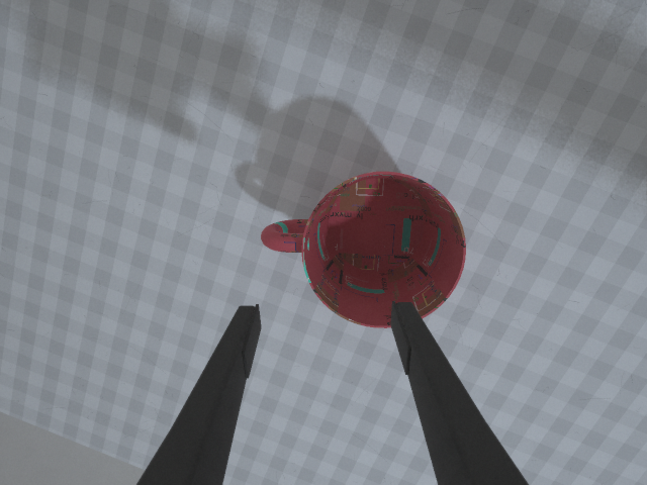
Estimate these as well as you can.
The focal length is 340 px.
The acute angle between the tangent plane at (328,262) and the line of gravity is 6°.
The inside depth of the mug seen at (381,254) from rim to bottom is 7 centimeters.
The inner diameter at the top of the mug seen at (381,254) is 7 centimeters.
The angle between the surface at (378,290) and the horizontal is 85°.
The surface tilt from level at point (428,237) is 83°.
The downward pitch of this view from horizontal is 75°.
